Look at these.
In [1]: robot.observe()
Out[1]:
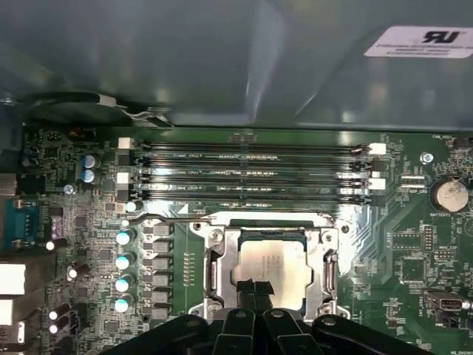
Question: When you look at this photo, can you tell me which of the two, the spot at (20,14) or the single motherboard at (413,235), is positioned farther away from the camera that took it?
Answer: single motherboard at (413,235)

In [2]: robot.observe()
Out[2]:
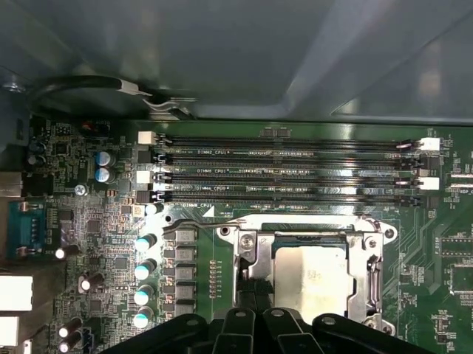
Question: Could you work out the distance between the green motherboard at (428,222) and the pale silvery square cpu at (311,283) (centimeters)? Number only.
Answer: 8.0

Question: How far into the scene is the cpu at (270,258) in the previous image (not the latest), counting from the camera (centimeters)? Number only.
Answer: 18.1

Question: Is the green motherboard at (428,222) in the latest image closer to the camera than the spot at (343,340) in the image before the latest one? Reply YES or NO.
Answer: NO.

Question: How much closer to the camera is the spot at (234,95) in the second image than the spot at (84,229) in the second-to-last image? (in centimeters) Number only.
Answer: 4.7

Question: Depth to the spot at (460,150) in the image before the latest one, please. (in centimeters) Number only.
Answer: 19.1

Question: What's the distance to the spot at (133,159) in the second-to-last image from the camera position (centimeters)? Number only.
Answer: 17.6

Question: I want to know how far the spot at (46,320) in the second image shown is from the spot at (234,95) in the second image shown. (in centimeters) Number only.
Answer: 16.1

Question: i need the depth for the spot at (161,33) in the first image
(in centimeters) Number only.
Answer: 8.6

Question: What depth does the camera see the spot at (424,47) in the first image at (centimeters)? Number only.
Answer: 8.1

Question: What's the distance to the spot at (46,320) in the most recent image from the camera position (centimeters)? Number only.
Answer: 16.2

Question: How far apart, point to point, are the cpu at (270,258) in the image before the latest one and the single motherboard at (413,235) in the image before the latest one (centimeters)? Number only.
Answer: 9.7

